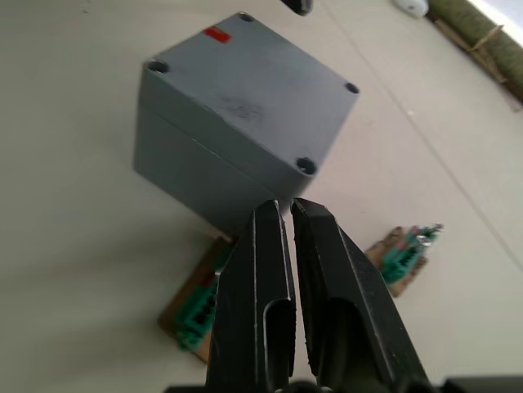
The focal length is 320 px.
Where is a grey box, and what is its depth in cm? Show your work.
Location: (242, 114)
Opposite edges: (145, 63), (314, 175)
Apparent span = sqrt((314 - 145)^2 + (175 - 63)^2) = 203 px
Physical span: about 6.7 cm
Distance from the camera = focal length * physical span / apparent span = 320 * 6.7 / 203 = 10.6 cm
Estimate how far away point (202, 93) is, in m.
0.11
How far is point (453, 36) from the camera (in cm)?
49.8
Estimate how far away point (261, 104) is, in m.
0.12
